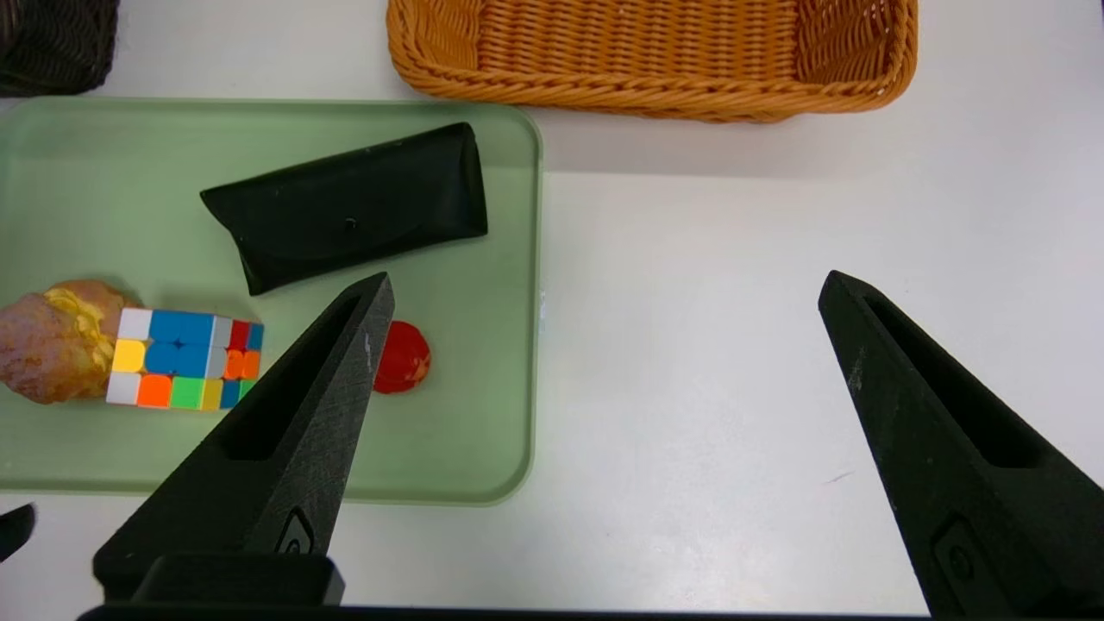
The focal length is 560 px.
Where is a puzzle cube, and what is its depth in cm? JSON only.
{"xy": [185, 365], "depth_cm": 31.8}
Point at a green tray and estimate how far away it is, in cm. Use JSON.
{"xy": [109, 160], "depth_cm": 39.3}
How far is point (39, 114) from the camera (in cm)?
39.7
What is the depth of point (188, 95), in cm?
40.2
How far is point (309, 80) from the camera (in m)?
0.40
